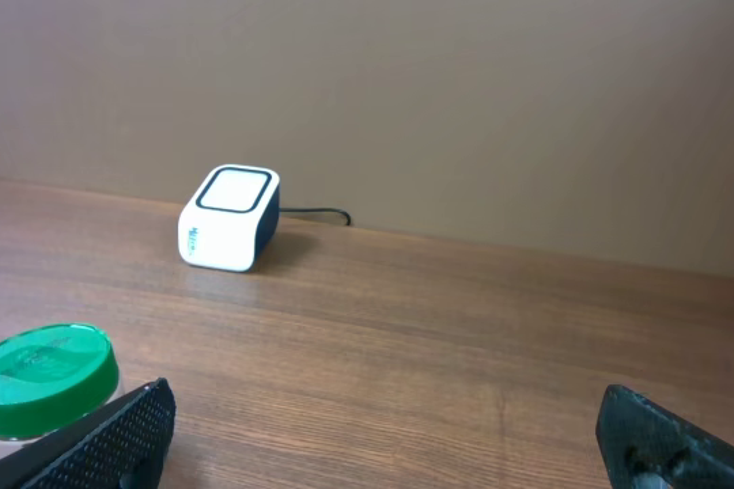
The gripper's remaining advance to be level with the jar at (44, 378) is 4.0 in.
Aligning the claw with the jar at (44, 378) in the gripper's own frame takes 6.9 in to the left and 3.3 in down.
